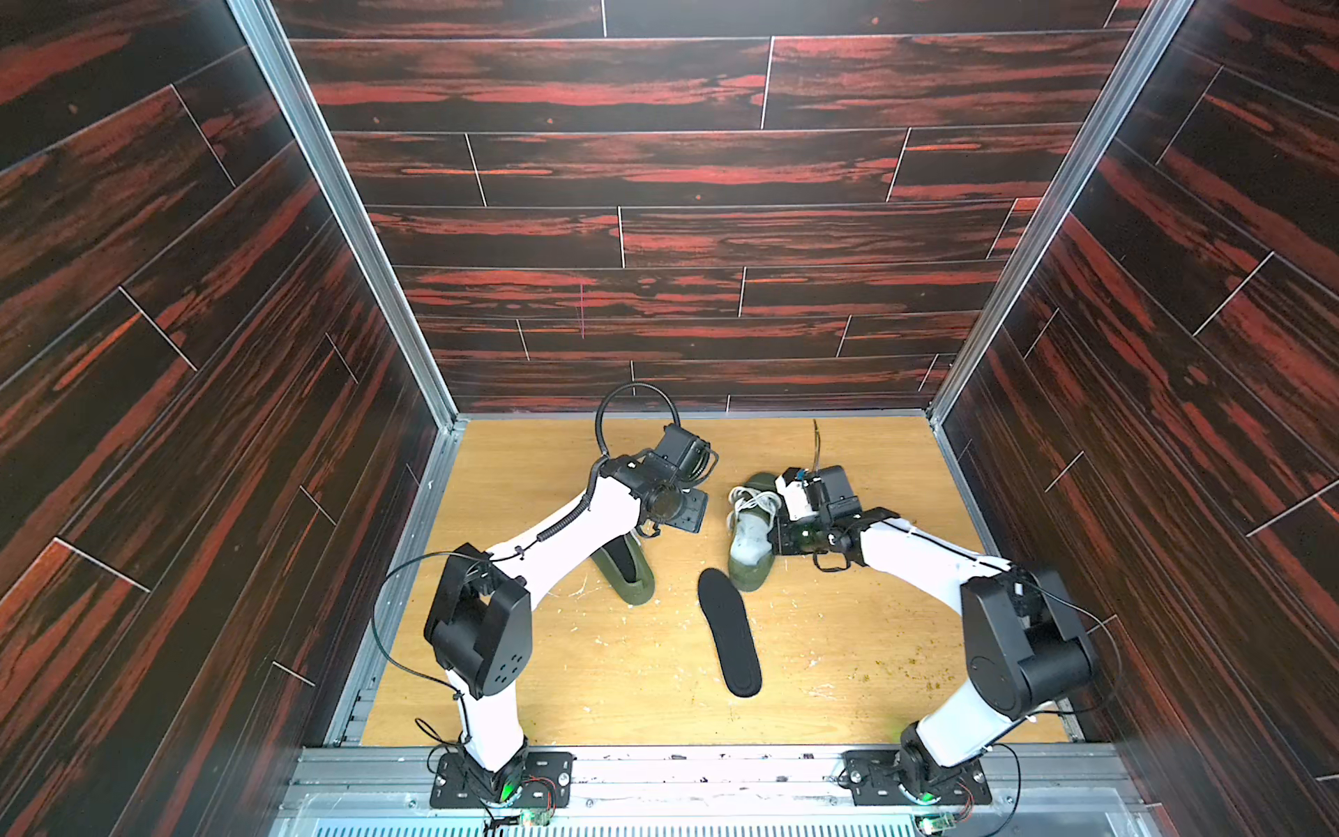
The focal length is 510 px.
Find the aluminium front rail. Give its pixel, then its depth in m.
(341, 790), 0.741 m
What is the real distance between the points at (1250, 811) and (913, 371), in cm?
84.6
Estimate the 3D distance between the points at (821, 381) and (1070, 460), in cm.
48.3
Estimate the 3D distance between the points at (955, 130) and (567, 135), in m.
0.593
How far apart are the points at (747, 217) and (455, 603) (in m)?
0.762
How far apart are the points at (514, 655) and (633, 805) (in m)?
0.402
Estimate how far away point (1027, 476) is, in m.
0.947
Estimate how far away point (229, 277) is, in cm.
64.9
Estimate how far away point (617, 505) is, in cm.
58.1
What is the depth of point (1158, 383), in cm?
69.2
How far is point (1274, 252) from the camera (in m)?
0.559
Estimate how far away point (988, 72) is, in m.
0.728
